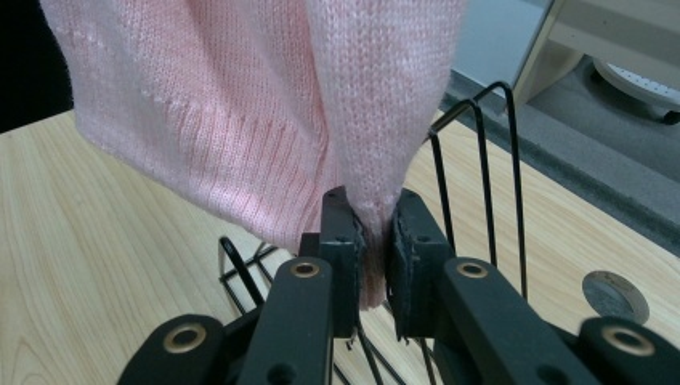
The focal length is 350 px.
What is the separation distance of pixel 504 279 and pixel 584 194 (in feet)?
4.312

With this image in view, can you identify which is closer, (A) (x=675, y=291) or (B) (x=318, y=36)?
(B) (x=318, y=36)

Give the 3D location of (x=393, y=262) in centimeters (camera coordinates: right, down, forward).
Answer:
(1.4, 1.7, 8.7)

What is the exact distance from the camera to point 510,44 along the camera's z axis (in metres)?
1.237

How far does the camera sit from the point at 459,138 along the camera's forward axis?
0.416 meters

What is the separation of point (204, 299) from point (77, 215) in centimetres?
16.4

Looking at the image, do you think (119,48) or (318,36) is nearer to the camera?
(318,36)

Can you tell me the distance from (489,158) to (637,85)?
1.446m

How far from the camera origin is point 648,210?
1.091 meters

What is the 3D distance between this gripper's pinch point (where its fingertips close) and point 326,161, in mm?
23

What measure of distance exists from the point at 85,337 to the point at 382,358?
8.80 inches

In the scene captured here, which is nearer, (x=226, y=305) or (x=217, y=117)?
(x=217, y=117)

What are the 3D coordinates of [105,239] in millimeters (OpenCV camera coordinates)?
(-214, 43, 316)

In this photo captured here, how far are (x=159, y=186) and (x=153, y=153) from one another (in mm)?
237

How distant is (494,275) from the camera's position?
6.8cm

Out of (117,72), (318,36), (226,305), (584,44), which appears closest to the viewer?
(318,36)

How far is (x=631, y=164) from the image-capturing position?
1224 mm

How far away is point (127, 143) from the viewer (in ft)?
0.489

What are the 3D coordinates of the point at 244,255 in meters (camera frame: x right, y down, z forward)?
(-0.084, 0.056, 0.308)

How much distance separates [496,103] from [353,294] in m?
1.500

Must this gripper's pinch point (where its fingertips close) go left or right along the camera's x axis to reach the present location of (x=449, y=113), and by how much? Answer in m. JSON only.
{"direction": "right", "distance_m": 0.050}

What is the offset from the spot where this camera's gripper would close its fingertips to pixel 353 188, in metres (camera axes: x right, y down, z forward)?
(-0.005, -0.008, -0.024)

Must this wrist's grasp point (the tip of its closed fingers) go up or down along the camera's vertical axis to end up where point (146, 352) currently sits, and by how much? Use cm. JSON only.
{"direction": "down", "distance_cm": 1.8}

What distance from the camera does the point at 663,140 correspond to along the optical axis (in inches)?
51.30

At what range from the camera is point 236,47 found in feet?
0.378

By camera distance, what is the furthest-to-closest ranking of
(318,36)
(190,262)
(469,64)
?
(469,64) → (190,262) → (318,36)

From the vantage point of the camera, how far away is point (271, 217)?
5.60 inches
